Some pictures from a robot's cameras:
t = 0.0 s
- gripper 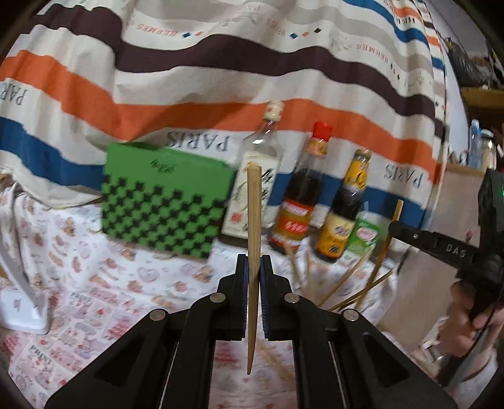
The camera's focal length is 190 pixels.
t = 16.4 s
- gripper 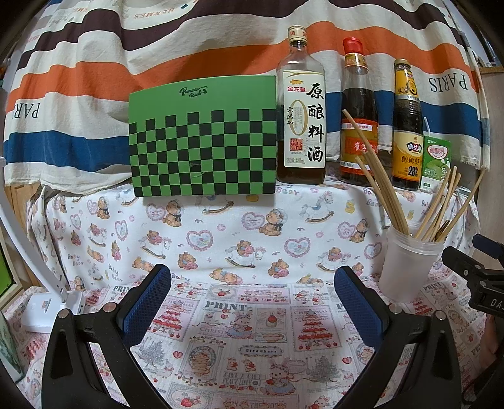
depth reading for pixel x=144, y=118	0.18 metres
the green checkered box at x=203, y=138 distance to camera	0.19 metres
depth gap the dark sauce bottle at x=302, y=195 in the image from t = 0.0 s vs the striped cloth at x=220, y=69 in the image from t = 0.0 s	0.09 metres
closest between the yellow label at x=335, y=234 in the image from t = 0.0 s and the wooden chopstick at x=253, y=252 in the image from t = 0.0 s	The wooden chopstick
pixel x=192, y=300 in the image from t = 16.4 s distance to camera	0.24 metres
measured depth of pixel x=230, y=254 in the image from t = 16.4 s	0.26 metres
